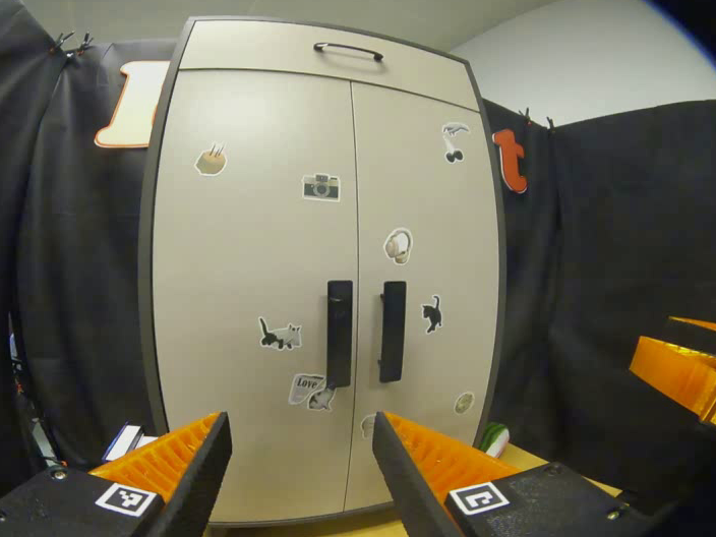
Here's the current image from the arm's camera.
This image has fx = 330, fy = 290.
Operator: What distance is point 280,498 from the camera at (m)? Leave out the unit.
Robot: 0.359
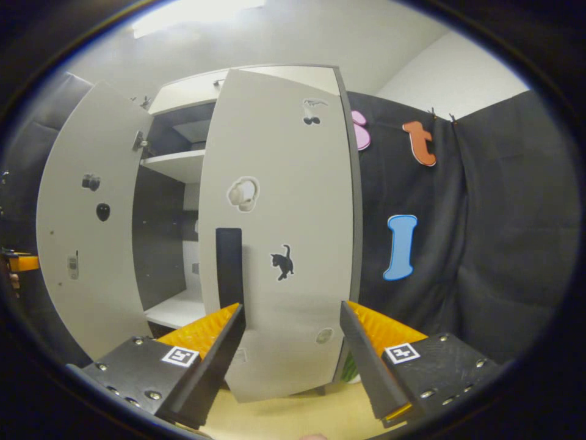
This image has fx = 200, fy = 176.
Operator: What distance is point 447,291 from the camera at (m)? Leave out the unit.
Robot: 0.741
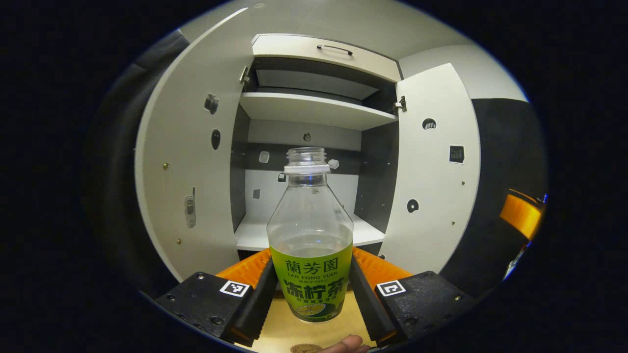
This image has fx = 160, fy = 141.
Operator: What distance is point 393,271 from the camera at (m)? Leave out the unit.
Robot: 0.084
